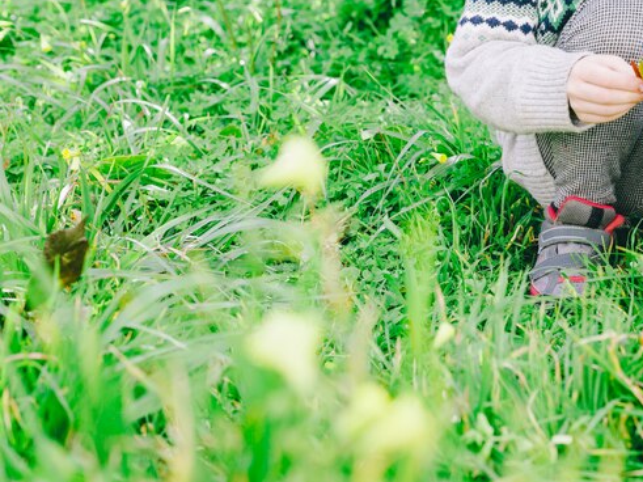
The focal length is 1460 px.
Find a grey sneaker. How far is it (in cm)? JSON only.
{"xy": [571, 245], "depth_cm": 164.7}
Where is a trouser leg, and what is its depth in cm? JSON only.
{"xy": [625, 134], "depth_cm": 165.0}
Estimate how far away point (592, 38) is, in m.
1.610
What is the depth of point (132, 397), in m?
1.291
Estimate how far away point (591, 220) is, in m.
1.670
